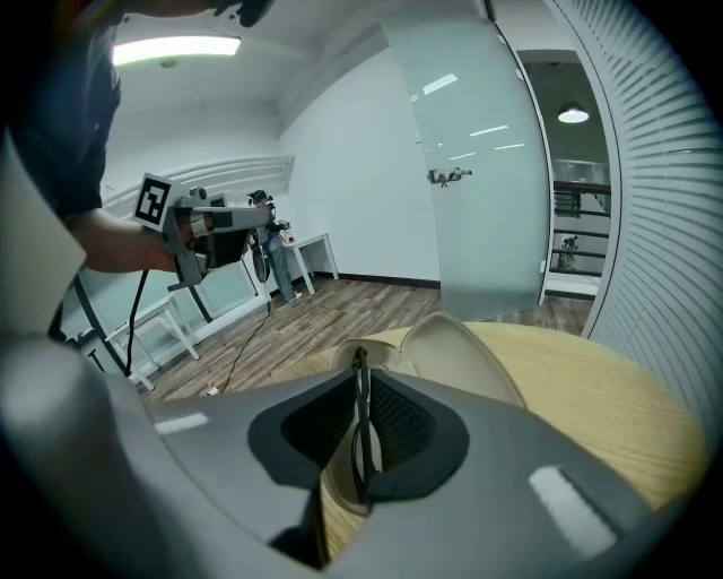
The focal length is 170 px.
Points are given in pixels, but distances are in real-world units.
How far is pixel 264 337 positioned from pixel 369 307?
1150 millimetres

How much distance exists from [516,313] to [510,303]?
4.48 inches

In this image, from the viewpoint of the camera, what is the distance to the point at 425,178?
127.0 centimetres

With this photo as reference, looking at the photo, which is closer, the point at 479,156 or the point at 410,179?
the point at 479,156

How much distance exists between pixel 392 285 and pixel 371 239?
603 mm

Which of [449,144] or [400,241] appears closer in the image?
[449,144]

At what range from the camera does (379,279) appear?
7.090 feet

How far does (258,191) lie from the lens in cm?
176.1

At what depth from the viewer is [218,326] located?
2.048 m

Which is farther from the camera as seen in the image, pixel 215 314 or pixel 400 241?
pixel 215 314

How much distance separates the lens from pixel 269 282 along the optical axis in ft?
8.557

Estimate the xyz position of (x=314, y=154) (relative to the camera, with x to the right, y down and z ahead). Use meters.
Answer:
(-0.630, -1.721, 1.846)

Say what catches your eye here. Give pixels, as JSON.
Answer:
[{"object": "open beige glasses case", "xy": [459, 339]}, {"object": "round wooden table", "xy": [600, 391]}, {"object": "frosted glass door", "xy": [487, 157]}]

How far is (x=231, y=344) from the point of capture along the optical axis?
5.286 ft

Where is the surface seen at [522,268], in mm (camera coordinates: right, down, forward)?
(1113, -130, 936)

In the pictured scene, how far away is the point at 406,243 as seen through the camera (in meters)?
1.710

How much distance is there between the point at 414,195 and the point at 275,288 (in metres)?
2.491

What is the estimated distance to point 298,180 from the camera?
2.244 metres
